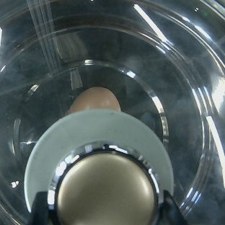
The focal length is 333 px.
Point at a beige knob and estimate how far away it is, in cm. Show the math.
Location: (105, 201)
Edges: (58, 218), (153, 184)
Size in the image = sqrt((153 - 58)^2 + (218 - 184)^2) = 101 px
True size ≈ 4.2 cm
Depth = focal length * true size / size in the image = 333 * 4.2 / 101 = 13.8 cm
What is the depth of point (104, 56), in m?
0.261
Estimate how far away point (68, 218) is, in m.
0.139
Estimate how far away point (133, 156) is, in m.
0.140
